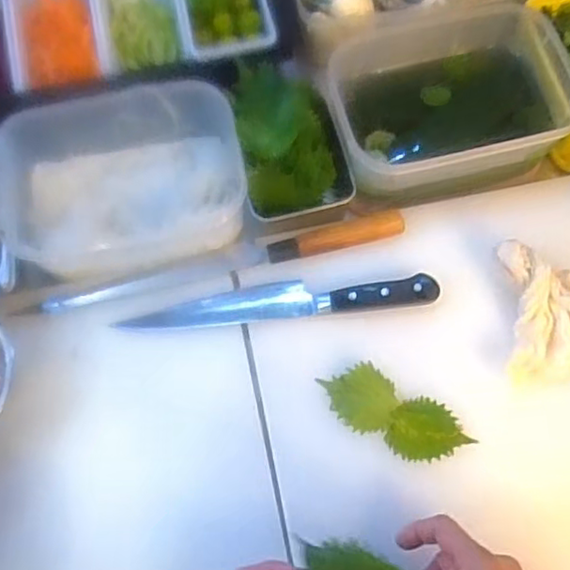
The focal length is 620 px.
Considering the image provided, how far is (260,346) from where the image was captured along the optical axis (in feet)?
1.99

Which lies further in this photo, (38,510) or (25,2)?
(25,2)

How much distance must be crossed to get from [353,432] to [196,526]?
0.19 m

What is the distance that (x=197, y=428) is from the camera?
63.6 cm

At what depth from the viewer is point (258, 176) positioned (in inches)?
24.40

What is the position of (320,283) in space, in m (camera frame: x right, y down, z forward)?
(0.036, -0.002, 0.632)

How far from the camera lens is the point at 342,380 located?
0.59 m

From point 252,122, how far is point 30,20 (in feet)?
1.00

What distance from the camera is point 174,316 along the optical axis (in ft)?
2.08

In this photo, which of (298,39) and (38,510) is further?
(298,39)

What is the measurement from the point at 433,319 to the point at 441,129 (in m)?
0.23

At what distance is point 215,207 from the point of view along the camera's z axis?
660mm

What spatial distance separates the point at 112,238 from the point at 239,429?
0.23 m

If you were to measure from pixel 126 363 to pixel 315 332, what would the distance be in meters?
0.19

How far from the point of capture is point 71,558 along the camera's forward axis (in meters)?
0.60

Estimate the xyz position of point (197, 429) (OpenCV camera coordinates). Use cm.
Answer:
(-8.9, 14.7, 63.6)

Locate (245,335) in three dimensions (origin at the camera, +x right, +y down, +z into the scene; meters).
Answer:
(-0.039, 0.050, 0.620)

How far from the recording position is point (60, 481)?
0.61 m

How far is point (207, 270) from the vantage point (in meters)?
0.65

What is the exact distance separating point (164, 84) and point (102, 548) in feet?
1.51

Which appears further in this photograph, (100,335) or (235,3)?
(235,3)
